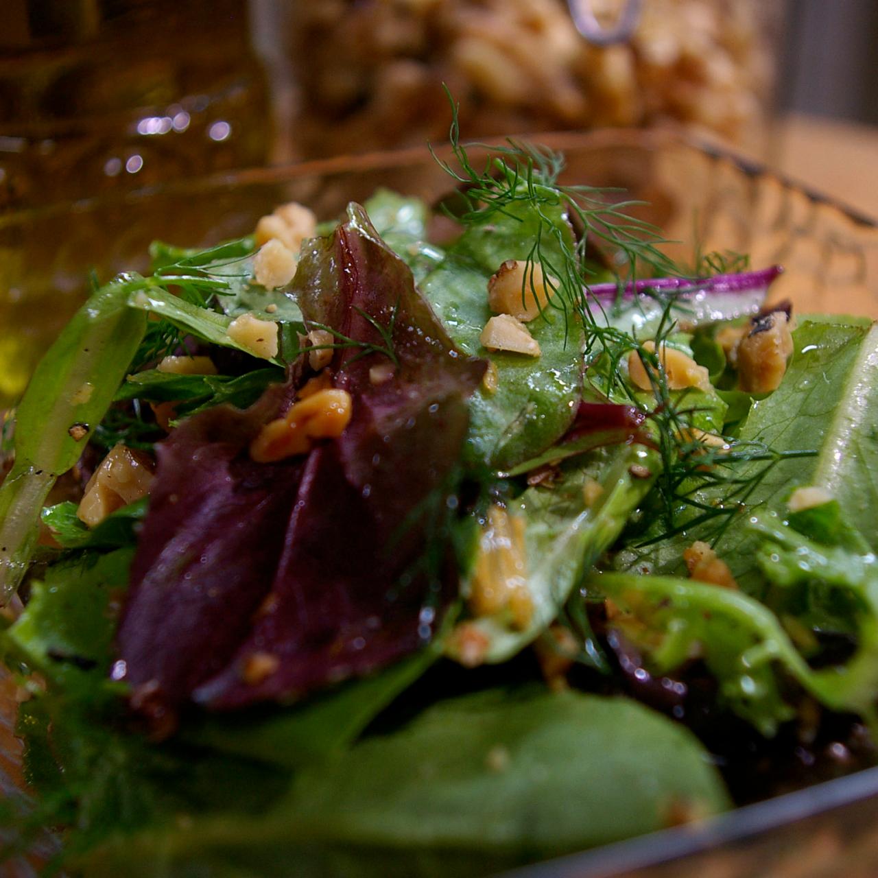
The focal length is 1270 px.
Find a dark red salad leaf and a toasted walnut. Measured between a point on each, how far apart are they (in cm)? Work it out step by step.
Dark red salad leaf: at (310, 514), depth ≈ 17.9 cm
Toasted walnut: at (501, 570), depth ≈ 17.7 cm
Gap in the image plane ≈ 2.8 cm
Depth gap = 17.9 - 17.7 = 0.2 cm
Total distance = √(gap in the image plane² + depth gap²) = √(2.8² + 0.2²) = 2.8 cm
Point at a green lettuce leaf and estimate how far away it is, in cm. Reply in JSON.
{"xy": [519, 376], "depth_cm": 19.6}
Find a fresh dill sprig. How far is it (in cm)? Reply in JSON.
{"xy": [608, 341], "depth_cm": 21.4}
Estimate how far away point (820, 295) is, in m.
0.287
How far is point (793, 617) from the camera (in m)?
0.182
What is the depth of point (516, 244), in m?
0.217
